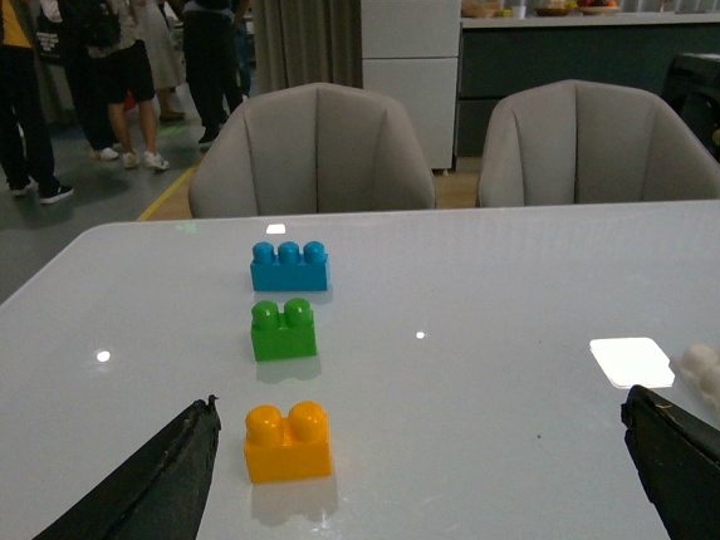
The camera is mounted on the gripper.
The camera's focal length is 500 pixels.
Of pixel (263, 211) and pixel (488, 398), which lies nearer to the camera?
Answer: Pixel (488, 398)
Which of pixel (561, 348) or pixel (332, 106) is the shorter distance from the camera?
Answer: Pixel (561, 348)
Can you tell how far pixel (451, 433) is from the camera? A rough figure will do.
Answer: Around 42 centimetres
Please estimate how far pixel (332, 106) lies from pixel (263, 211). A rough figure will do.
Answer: Around 26 centimetres
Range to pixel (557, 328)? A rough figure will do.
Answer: Around 56 centimetres
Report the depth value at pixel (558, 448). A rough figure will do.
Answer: Around 40 centimetres
